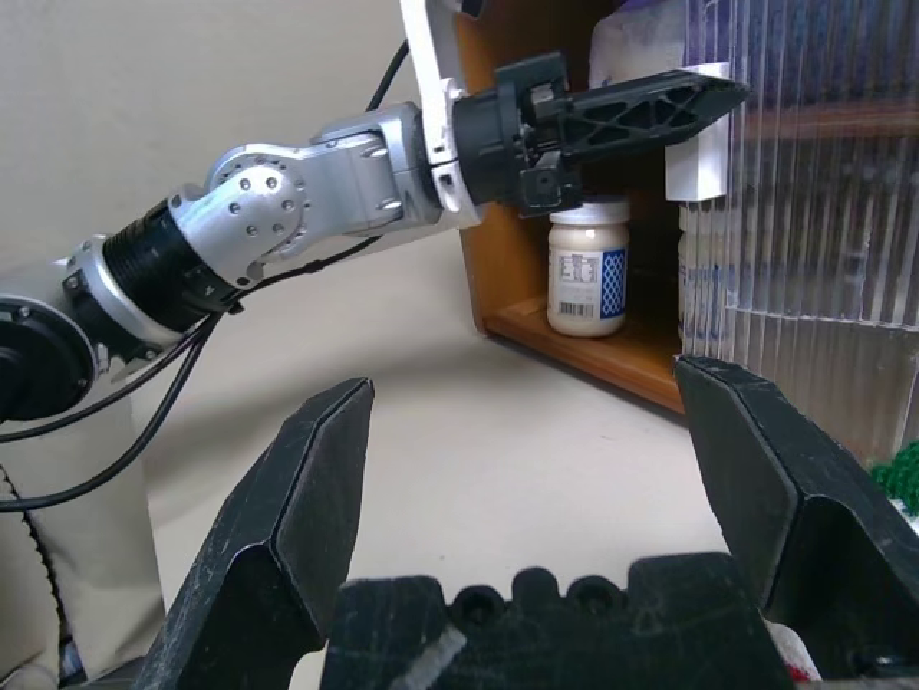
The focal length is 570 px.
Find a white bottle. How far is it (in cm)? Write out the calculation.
Location: (588, 268)
Opposite edges: (585, 337), (590, 203)
Apparent span = √((590 - 585)² + (337 - 203)²) = 134 px
True span ≈ 8.7 cm
Depth = focal length · true span / apparent span = 570 · 8.7 / 134 = 37.0 cm
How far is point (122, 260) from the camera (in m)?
0.260
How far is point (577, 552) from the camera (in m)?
0.236
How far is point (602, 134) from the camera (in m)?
0.241
